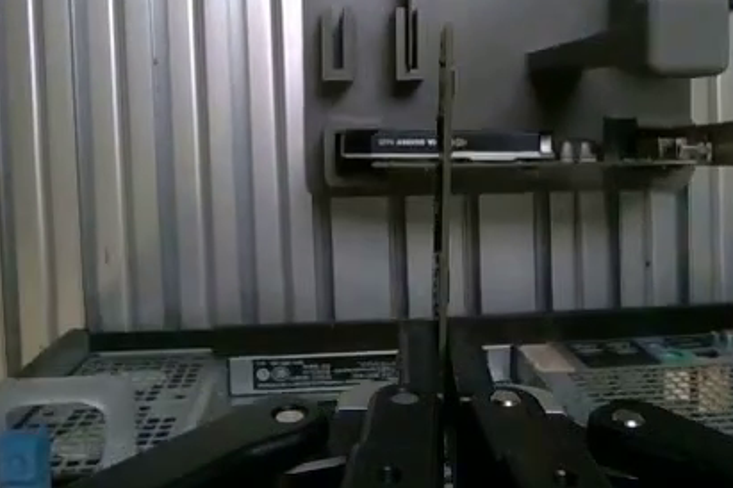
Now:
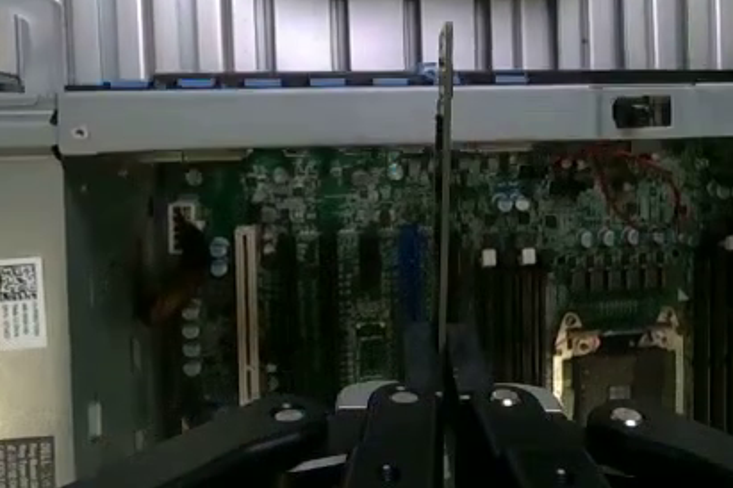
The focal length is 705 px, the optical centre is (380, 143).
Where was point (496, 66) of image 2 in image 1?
[556, 297]
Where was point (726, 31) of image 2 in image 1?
out of view
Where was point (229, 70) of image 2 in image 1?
[288, 311]
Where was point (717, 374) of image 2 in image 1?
out of view
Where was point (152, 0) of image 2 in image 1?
[214, 245]
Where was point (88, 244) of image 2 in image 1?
out of view
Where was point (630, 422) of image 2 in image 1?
on the gripper
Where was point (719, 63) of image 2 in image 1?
out of view
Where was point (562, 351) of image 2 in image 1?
out of view
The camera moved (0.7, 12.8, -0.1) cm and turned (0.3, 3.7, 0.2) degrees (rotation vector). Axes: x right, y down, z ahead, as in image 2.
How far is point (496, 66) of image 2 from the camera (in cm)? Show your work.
Match in image 1: (556, 297)
Lens distortion: small
Corrected for the turn = (556, 297) rotated by (-0.3, -3.7, -0.2) degrees = (509, 298)
Disparity in y = 298 - 66 = 232 px
Pixels from centre = 298 - 143 = 155 px
Depth = (focal length * move down - pixels from centre * move ahead) / disparity = (705 * 12.8 - 155 * (-0.1)) / 232 = (9024 - (-15.5)) / 232 = 9039.5 / 232 = 39.0 cm
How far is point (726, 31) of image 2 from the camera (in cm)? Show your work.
Match in image 1: out of view, so can't triangulate
Depth ≈ 40.8 cm
